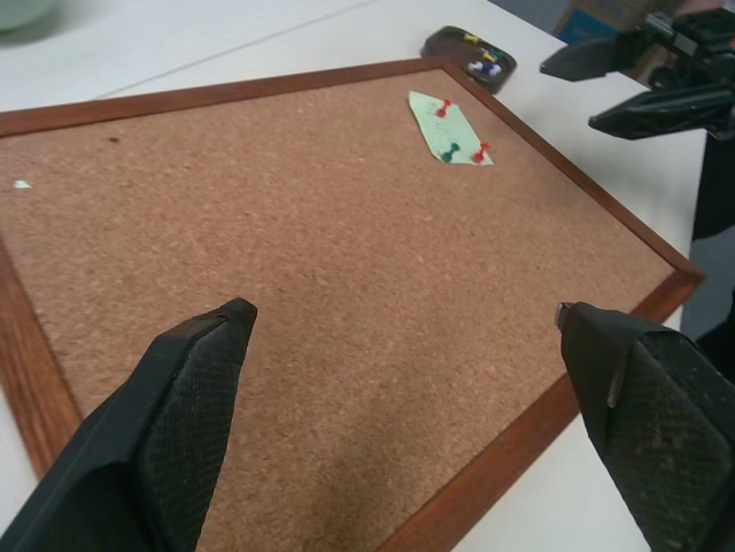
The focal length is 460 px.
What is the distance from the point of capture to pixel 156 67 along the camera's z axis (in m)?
0.313

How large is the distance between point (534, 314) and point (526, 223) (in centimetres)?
7.6

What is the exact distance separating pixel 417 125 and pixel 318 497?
26.4 cm

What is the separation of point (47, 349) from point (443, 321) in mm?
171

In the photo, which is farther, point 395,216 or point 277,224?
point 395,216

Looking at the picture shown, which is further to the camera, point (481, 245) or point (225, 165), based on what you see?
point (481, 245)

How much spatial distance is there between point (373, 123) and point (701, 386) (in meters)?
0.290

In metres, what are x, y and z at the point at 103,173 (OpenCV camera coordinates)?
(-0.134, -0.054, 0.227)

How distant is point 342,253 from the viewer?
9.41 inches

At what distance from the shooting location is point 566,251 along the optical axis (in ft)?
0.970

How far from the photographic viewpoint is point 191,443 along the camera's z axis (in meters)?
0.071

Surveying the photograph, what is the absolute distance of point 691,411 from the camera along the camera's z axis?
0.202ft

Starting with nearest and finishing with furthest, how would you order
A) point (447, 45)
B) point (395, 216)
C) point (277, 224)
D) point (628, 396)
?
point (628, 396)
point (277, 224)
point (395, 216)
point (447, 45)

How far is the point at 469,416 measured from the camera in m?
0.203

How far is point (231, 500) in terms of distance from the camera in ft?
0.514

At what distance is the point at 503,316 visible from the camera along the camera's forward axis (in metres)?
0.245

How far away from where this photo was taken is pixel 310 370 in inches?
7.65

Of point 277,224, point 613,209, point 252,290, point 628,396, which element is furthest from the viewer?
point 613,209

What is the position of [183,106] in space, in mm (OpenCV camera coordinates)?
(-112, -106, 273)

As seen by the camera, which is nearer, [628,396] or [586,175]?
[628,396]

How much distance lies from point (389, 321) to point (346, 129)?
0.152 m

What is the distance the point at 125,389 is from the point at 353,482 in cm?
12.7

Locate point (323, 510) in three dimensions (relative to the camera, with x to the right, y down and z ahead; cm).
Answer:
(-1.6, 8.4, 16.3)
